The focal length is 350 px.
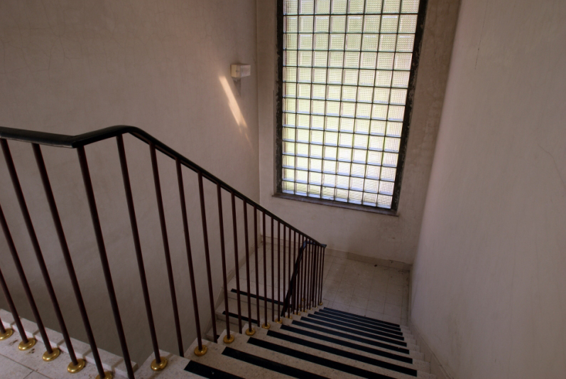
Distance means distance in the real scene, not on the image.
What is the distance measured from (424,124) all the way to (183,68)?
3.11 metres

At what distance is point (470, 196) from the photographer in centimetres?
233

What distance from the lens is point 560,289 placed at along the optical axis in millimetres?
1060

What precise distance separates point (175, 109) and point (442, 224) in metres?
2.79

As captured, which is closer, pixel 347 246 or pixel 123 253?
pixel 123 253

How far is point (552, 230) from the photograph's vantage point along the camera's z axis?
1151 mm

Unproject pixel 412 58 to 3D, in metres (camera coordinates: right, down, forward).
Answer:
(1.65, -1.67, 4.43)

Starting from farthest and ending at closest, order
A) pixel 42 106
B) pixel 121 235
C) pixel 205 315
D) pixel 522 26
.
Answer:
pixel 205 315, pixel 121 235, pixel 42 106, pixel 522 26

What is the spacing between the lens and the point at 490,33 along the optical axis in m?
2.36

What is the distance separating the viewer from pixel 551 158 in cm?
124

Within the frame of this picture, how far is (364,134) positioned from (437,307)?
2.73 m

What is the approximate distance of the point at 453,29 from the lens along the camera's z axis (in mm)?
4098

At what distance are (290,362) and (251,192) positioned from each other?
12.6 ft

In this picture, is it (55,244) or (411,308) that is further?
(411,308)

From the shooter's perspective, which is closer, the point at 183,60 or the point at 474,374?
the point at 474,374

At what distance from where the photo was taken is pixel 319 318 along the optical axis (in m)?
3.72

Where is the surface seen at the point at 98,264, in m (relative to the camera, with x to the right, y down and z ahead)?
(-1.42, 0.57, 2.65)

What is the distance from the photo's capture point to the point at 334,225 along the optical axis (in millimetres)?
5691

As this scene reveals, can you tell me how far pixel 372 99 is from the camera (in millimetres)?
4746

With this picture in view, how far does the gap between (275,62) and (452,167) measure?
3.01m

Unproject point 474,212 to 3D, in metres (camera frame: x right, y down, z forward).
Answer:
(1.20, 0.14, 2.17)

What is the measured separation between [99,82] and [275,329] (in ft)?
7.23

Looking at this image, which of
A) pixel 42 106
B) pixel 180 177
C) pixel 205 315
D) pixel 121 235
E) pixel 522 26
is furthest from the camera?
pixel 205 315
